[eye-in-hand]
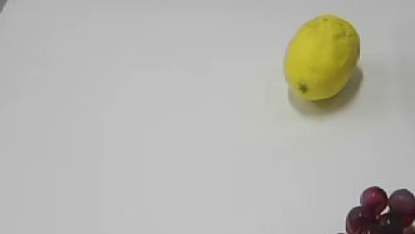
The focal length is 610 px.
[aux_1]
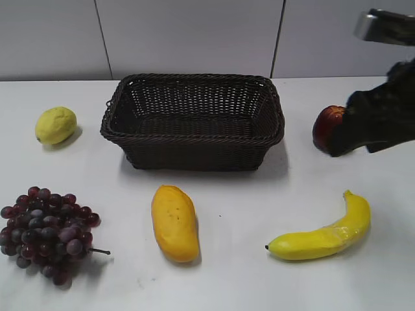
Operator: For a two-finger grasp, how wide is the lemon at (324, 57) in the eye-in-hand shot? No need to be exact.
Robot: about 56 millimetres
